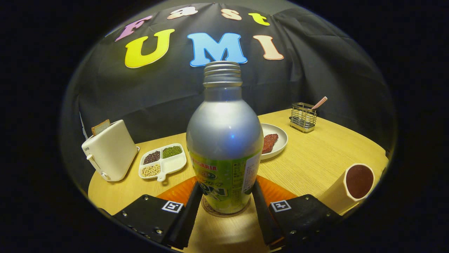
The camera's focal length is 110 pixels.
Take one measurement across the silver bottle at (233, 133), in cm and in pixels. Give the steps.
Actual span ≈ 5.9 cm
Endpoints: (187, 147), (261, 126)
Apparent span = √((261 − 187)² + (147 − 126)²) = 77 px
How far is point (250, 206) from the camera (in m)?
0.140
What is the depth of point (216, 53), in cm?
47.5
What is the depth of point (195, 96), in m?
0.518
